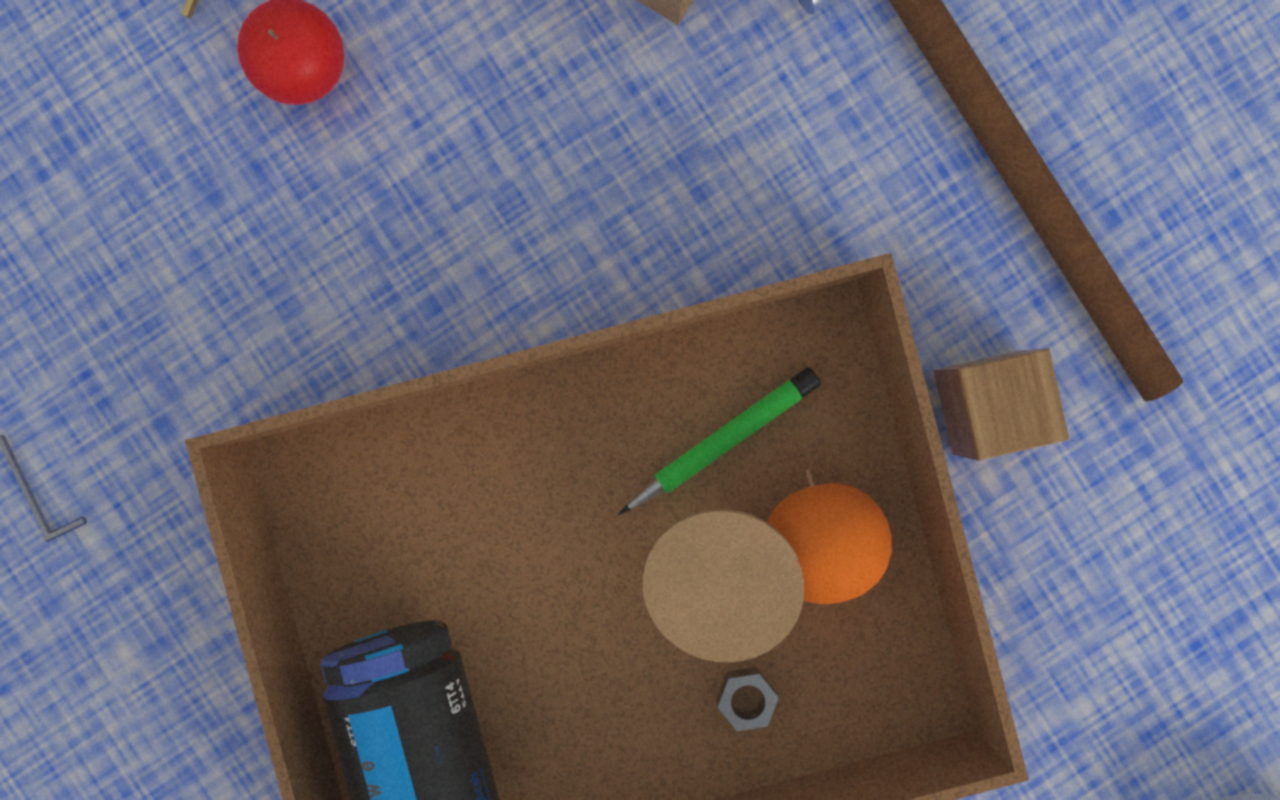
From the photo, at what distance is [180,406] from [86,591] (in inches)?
5.05

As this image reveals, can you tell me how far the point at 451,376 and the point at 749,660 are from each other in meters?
0.254

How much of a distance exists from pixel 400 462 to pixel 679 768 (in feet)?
0.835

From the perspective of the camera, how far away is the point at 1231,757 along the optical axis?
684mm

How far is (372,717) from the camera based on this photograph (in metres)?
0.600

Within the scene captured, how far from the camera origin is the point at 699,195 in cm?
67.8

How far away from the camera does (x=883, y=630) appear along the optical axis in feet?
2.229

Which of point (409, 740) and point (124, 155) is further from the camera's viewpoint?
point (124, 155)

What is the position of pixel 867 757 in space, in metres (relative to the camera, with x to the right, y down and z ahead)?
(0.140, 0.220, 0.681)

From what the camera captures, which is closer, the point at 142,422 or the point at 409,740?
the point at 409,740

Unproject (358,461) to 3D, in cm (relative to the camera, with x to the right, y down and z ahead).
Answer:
(-17.2, 3.8, 67.8)

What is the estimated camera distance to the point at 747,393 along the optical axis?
677mm

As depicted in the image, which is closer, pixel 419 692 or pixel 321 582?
pixel 419 692

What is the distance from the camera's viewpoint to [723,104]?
2.222 feet

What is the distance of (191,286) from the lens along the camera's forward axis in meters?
0.679

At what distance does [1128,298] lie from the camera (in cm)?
65.6

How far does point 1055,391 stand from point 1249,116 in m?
0.224
